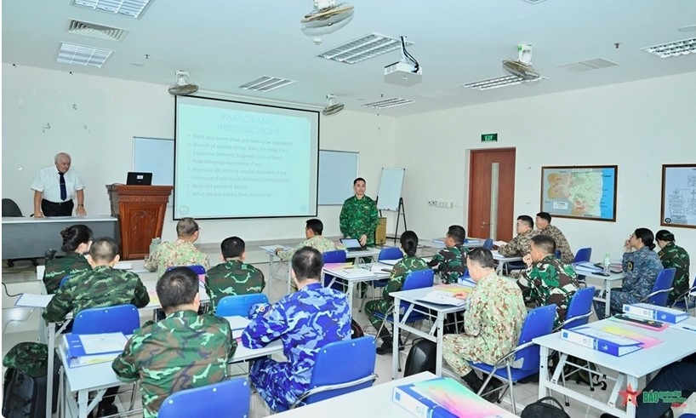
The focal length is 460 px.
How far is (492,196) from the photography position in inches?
361

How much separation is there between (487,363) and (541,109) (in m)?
6.38

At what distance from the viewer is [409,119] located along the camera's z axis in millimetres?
10758

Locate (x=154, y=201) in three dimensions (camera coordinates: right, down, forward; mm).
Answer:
(-2945, -117, 7031)

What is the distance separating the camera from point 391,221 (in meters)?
11.3

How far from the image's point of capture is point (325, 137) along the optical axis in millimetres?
10148

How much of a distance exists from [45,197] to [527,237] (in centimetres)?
691

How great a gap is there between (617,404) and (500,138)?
6.86m

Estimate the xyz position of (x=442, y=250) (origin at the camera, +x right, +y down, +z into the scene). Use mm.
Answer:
(959, 425, 4715)

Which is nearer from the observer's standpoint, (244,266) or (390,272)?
(244,266)

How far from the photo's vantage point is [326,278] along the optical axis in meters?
5.05

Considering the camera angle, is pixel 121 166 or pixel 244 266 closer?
pixel 244 266

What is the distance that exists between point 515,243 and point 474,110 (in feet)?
13.4

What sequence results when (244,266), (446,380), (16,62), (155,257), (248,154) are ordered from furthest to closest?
1. (248,154)
2. (16,62)
3. (155,257)
4. (244,266)
5. (446,380)

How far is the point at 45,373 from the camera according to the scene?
2689mm

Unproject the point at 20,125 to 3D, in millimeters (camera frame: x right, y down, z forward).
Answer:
(-4983, -1270, 7039)

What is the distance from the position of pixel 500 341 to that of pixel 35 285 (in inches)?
227

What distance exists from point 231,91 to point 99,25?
3.39 metres

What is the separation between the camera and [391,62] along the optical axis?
6305 mm

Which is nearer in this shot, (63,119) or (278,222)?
(63,119)

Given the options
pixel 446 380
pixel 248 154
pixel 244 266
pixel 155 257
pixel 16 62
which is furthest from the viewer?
pixel 248 154

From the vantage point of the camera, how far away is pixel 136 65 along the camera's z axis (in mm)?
6805

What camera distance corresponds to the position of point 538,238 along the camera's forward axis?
3.60 metres
